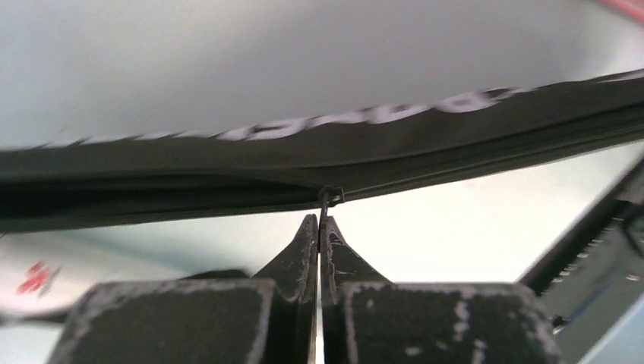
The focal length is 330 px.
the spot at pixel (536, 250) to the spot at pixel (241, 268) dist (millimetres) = 358
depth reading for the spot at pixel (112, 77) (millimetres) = 285
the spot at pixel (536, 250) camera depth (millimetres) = 404
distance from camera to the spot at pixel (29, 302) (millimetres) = 290
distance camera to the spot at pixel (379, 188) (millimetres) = 172
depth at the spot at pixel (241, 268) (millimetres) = 332
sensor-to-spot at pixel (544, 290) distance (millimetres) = 414
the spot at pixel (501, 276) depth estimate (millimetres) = 398
